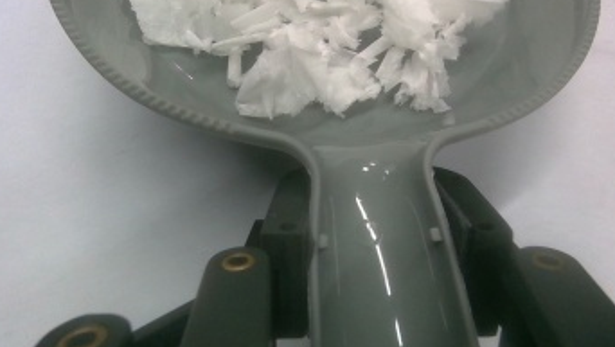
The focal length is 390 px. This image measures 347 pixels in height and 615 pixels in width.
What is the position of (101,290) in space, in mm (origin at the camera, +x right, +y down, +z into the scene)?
(-62, 35, 122)

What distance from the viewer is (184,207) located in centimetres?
13.4

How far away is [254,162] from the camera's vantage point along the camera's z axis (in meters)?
0.144

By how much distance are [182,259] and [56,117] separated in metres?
0.073

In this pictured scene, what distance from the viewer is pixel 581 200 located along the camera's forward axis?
0.142m

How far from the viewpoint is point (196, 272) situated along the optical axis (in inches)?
4.92

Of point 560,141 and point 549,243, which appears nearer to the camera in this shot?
point 549,243

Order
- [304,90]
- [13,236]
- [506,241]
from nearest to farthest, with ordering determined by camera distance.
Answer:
[506,241], [304,90], [13,236]

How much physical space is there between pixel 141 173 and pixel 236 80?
53 millimetres

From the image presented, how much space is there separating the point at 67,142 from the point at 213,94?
67 mm

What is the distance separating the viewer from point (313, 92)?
109 millimetres

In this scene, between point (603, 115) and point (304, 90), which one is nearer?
point (304, 90)

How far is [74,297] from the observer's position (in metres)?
0.121

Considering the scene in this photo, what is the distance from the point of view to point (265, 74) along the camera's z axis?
108mm

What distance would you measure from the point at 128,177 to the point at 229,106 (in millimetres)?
53

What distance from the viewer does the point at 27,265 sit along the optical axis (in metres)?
0.125

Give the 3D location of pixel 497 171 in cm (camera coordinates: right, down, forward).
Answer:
(7.4, -0.1, 14.6)
